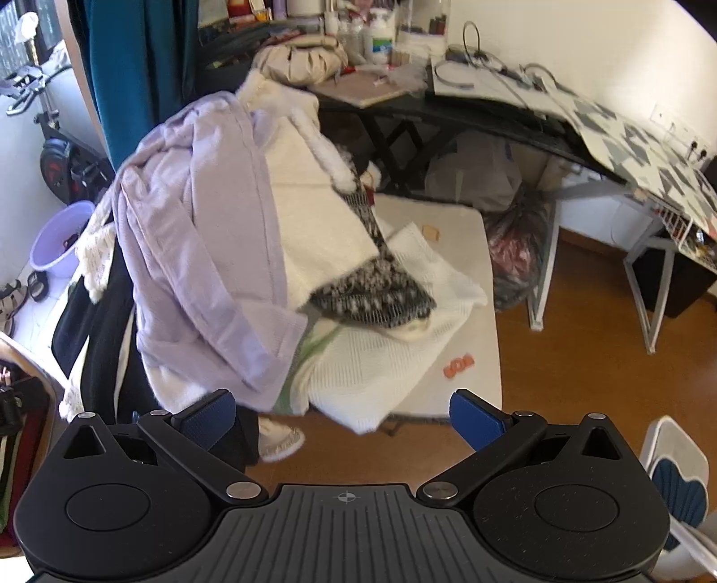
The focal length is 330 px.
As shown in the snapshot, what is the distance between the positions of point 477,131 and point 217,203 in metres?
0.539

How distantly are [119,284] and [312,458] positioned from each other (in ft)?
2.307

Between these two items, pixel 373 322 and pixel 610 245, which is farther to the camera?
pixel 610 245

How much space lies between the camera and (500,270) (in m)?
1.020

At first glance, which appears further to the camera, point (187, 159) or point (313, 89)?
point (313, 89)

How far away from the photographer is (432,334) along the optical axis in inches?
21.46

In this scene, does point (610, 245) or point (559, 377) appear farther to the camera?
point (610, 245)

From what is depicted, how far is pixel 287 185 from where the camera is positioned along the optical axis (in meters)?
0.474

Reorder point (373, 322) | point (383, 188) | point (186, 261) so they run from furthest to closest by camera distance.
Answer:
point (383, 188)
point (373, 322)
point (186, 261)

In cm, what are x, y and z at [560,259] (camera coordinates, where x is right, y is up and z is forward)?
(102.7, 24.6, 131.1)

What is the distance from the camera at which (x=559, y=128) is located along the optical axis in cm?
57.4

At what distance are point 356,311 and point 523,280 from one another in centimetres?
79.6

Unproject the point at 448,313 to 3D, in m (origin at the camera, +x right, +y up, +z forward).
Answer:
(0.189, -0.002, 0.565)

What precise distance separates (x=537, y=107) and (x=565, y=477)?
80.4cm

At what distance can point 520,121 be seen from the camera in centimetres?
57.6

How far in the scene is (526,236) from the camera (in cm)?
102.4

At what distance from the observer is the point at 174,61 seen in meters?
0.541

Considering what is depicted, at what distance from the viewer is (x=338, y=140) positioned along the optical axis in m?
1.093

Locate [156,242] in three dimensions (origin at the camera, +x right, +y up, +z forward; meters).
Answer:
(-0.223, 0.084, 0.359)

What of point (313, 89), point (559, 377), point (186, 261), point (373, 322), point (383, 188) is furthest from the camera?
point (559, 377)

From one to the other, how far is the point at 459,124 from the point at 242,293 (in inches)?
21.84

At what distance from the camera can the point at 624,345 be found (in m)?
1.081

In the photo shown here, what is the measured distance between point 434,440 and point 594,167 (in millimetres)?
857
